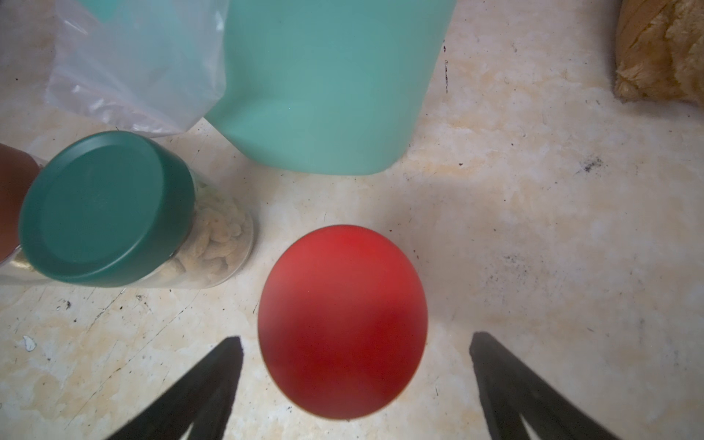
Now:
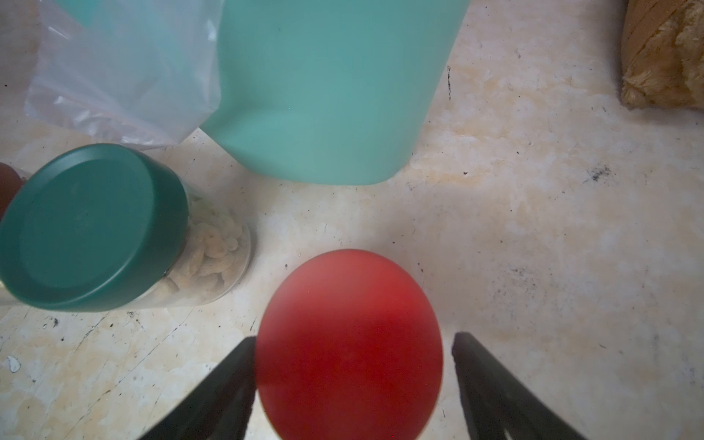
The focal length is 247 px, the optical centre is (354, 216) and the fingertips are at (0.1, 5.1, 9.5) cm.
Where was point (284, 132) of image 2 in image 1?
[285, 121]
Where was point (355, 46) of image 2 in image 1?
[350, 39]
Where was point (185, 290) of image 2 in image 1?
[191, 272]
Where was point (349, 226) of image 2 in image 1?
[348, 215]
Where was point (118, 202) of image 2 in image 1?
[131, 186]
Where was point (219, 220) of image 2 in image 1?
[223, 207]
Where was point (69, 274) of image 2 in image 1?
[85, 251]
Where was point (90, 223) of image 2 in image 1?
[104, 205]
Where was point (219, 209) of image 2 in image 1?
[223, 196]
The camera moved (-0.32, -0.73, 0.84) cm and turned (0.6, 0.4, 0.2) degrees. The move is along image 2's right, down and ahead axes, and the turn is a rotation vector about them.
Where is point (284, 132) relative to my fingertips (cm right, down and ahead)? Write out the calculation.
Match in image 1: (285, 121)
Lens distortion: small
Corrected for the turn = (285, 121) rotated by (-0.6, -0.4, -0.2) degrees = (283, 124)
Shift in y = 124 - 132 = -8 px, too small to triangulate
Estimated depth ≈ 14.8 cm
Right of the camera ≈ -4.2 cm
Down from the camera ≈ -4.7 cm
Offset = (right, down, depth) - fingertips = (-4.2, -4.7, 14.8) - (0.1, 5.1, 9.5) = (-4.3, -9.8, 5.3) cm
Would closing now pinch that exact spot? no
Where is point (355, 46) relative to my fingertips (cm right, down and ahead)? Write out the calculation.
Match in image 1: (350, 39)
Lens distortion: small
Corrected for the turn = (350, 39) rotated by (-0.6, -0.4, -0.2) degrees = (348, 43)
Shift in x = 348 - 355 = -7 px, too small to triangulate
Estimated depth ≈ 9.2 cm
Right of the camera ≈ 0.1 cm
Down from the camera ≈ -5.9 cm
Offset = (right, down, depth) - fingertips = (0.1, -5.9, 9.2) - (0.1, 5.1, 9.5) = (0.0, -11.0, -0.3) cm
Would closing now pinch that exact spot? no
